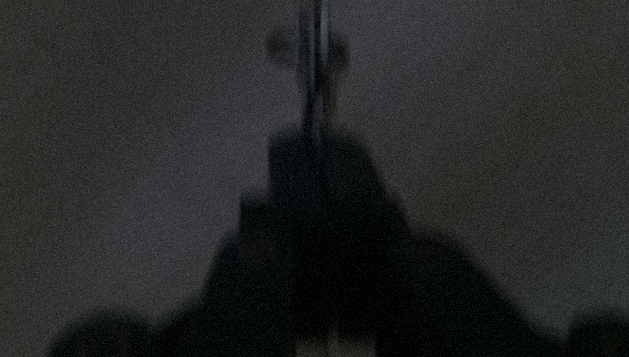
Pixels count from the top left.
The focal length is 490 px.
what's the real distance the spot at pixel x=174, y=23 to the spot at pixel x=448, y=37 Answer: 129 millimetres
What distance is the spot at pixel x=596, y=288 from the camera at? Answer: 219 millimetres
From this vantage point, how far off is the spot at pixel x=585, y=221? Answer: 219 millimetres
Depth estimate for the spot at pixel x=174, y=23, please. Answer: 229 millimetres
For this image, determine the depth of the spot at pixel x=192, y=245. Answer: 228 millimetres
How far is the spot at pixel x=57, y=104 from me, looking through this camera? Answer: 232 millimetres
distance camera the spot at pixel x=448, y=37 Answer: 222 millimetres
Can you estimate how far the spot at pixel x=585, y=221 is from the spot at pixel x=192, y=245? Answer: 172 millimetres
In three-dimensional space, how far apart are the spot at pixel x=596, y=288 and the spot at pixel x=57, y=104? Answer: 260 millimetres
